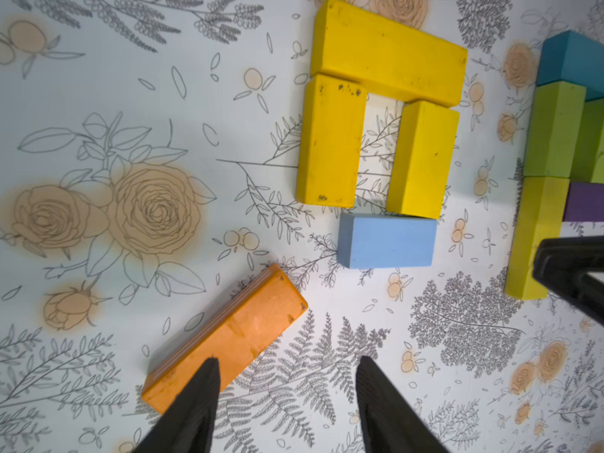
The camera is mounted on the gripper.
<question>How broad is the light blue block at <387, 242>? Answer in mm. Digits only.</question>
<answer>29</answer>
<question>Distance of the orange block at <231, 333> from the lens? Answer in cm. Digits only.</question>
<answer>12.9</answer>
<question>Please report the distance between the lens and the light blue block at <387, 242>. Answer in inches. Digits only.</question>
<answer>5.9</answer>
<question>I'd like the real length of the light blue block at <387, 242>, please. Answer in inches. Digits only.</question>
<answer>2.4</answer>
